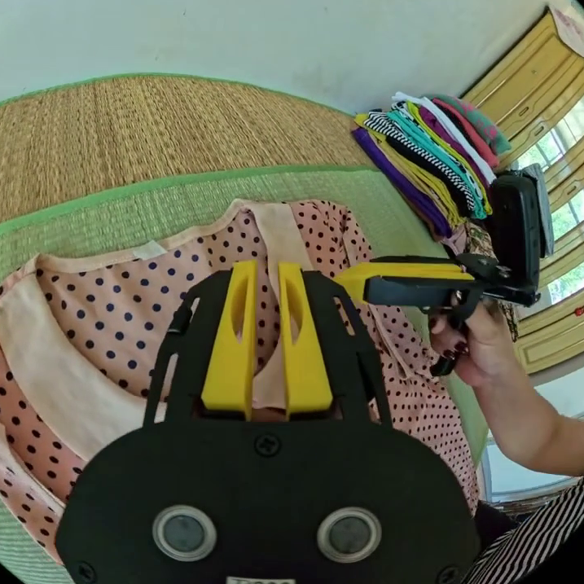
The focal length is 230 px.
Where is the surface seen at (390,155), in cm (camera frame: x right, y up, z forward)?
(32.0, 41.5, 60.3)

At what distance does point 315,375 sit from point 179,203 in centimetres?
26.7

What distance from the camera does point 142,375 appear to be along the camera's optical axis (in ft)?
0.56

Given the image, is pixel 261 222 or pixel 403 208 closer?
pixel 261 222

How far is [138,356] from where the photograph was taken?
176 millimetres

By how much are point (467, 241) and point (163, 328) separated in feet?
3.18

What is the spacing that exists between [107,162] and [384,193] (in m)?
0.65

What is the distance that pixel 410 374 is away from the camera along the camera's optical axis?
341 millimetres

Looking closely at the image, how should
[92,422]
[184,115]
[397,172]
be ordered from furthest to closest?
[397,172], [184,115], [92,422]

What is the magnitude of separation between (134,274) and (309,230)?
0.24 meters

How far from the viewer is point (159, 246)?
8.39 inches

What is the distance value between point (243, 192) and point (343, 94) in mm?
761

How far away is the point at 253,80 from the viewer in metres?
0.46

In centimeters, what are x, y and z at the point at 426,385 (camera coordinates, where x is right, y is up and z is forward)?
(25.5, -17.9, 37.8)

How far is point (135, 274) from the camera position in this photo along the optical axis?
19.3 centimetres

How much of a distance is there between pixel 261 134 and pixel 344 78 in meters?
0.56

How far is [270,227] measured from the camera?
0.29 meters

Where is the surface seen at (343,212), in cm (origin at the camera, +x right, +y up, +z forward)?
(9.2, 13.6, 38.2)

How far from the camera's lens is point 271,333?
0.25 m

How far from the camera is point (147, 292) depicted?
19.6 centimetres

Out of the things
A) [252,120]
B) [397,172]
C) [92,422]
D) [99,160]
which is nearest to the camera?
[92,422]

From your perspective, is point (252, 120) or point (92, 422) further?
point (252, 120)

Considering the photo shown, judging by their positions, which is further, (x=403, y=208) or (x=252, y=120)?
(x=403, y=208)
